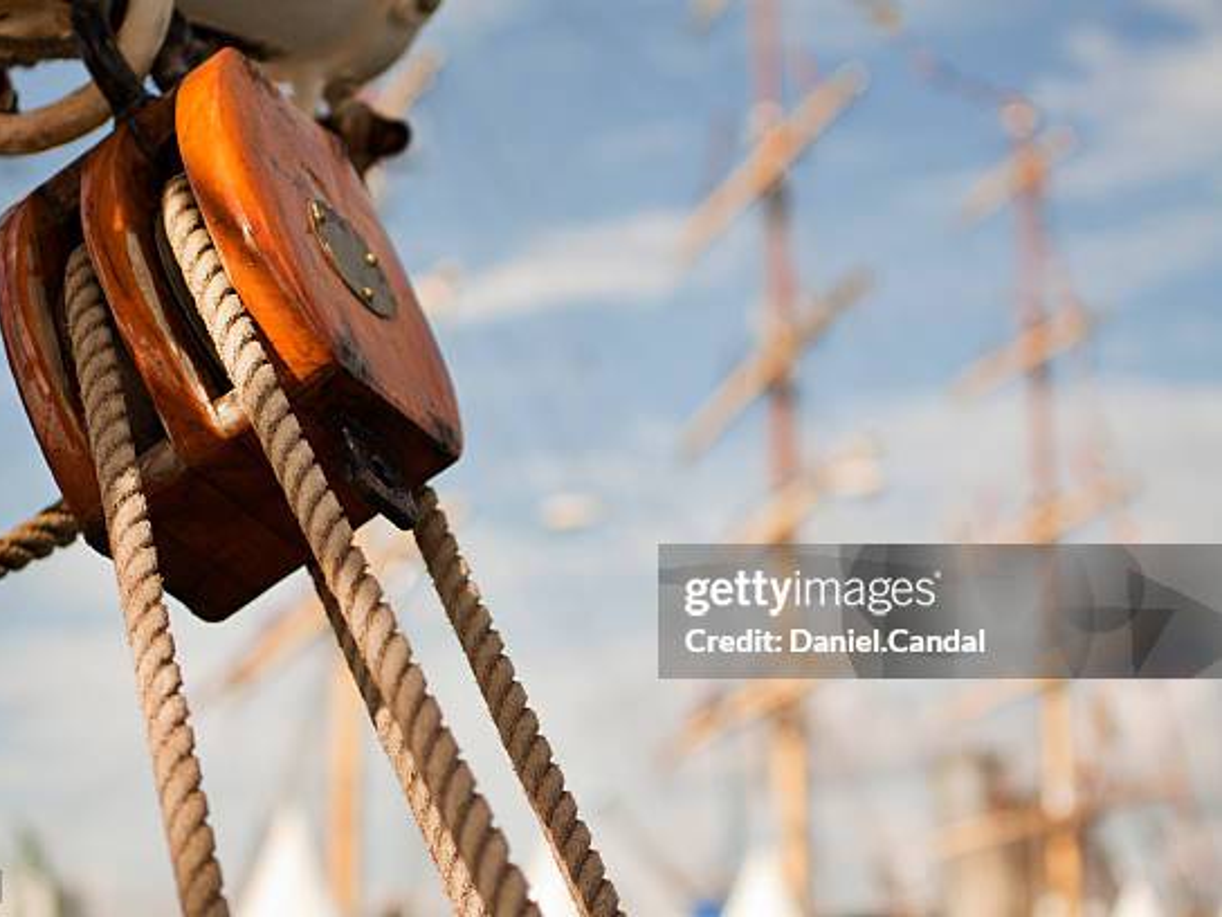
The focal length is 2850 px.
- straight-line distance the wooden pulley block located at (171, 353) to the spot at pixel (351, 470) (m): 0.09
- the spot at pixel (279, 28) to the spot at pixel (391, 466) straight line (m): 0.29
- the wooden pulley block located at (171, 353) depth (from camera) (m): 1.23
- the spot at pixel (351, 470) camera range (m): 1.23
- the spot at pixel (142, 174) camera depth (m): 1.27
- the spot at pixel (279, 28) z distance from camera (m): 1.44
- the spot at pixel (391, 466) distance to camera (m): 1.26
